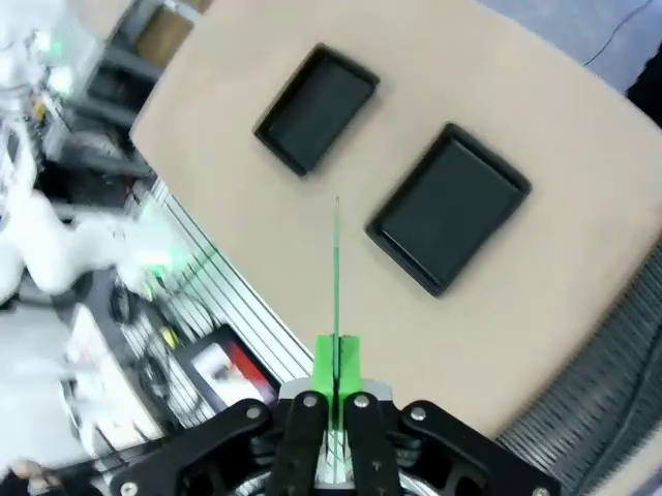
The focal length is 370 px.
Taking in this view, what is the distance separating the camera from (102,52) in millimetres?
1240

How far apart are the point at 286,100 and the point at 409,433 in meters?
0.577

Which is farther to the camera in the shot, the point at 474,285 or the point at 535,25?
the point at 535,25

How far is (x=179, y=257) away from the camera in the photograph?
0.871 m

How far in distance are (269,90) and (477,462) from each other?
649 mm

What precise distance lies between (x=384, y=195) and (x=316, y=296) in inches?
7.18

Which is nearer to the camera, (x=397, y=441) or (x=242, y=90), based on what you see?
(x=397, y=441)

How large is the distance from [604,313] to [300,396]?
0.456 metres

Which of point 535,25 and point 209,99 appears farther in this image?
point 535,25

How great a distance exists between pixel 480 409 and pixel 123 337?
104.5 centimetres

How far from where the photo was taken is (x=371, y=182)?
0.525 m

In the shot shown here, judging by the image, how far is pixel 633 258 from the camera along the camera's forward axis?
365mm

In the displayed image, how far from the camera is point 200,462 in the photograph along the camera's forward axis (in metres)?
0.081

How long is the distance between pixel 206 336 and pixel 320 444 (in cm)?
75.2

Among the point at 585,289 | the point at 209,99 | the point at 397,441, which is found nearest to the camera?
the point at 397,441

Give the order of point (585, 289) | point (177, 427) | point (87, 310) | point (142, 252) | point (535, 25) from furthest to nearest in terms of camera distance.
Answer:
point (535, 25)
point (87, 310)
point (177, 427)
point (142, 252)
point (585, 289)

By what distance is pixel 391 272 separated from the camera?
51.2 cm

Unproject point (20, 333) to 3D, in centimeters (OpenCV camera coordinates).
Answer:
(-149.8, 36.3, 130.3)

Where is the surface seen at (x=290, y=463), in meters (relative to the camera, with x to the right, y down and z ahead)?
(-0.010, 0.050, 0.080)

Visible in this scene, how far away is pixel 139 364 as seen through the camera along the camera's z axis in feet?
3.086

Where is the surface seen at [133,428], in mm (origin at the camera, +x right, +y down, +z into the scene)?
(-592, 513, 920)

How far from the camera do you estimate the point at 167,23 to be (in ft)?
5.302

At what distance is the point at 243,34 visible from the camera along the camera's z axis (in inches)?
25.01
